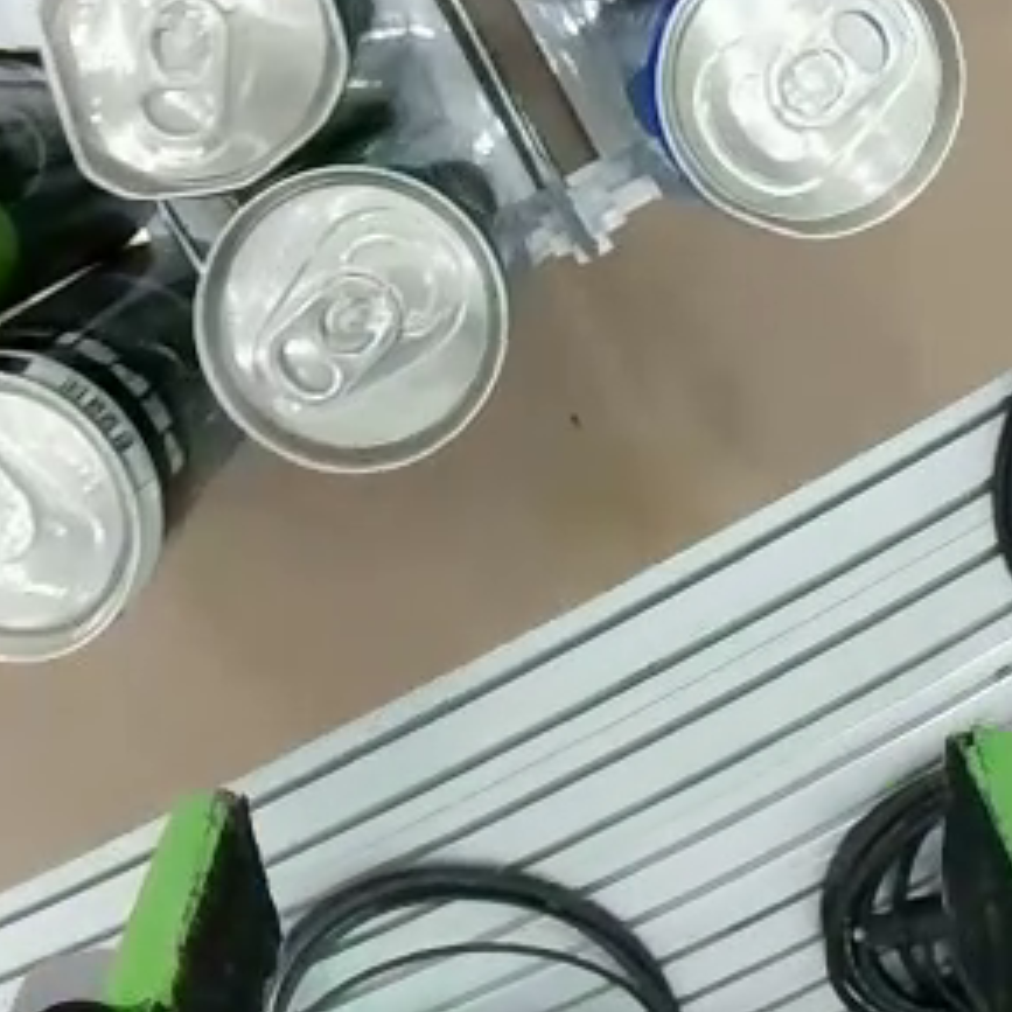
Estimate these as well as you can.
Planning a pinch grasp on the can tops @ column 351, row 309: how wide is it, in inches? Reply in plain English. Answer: The breadth of the can tops @ column 351, row 309 is about 2.0 inches.
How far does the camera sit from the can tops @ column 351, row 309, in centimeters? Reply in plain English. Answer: The camera is separated from the can tops @ column 351, row 309 by 20.2 centimeters.
